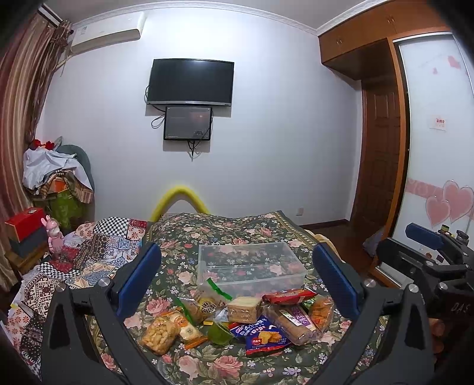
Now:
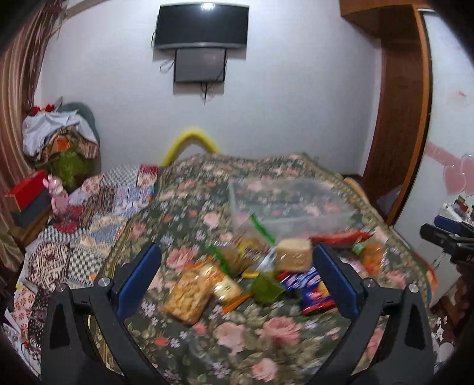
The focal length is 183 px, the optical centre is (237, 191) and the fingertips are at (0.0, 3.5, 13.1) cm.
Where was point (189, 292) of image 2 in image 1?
[159, 331]
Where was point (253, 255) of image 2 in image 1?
[210, 308]
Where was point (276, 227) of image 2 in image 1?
[239, 286]
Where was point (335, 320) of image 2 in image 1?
[273, 363]
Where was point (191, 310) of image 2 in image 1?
[160, 344]
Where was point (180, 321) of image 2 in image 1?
[153, 351]
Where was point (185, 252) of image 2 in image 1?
[161, 302]
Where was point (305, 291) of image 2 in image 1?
[249, 338]
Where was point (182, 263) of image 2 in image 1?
[158, 310]
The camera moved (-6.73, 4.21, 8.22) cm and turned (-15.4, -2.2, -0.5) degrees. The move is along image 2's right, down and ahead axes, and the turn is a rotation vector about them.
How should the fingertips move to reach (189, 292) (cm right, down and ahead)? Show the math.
Same point in image 1: (159, 331)
Lens distortion: too large to triangulate
Depth ~ 22.0 cm
Right of the camera ~ -6.8 cm
Down from the camera ~ 14.0 cm
Offset = (right, down, depth) - fingertips = (-6.8, 14.0, 22.0) - (0.0, 3.5, 13.1) = (-6.8, 10.5, 8.9) cm
Between the fingers? no
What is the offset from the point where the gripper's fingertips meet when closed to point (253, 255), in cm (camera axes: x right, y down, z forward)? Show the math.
Same point in image 1: (210, 308)
Lens distortion: too large to triangulate
Depth ~ 27.1 cm
Right of the camera ~ 2.5 cm
Down from the camera ~ 9.9 cm
Offset = (right, down, depth) - fingertips = (2.5, 9.9, 27.1) - (0.0, 3.5, 13.1) = (2.5, 6.4, 14.0) cm
Between the fingers? no
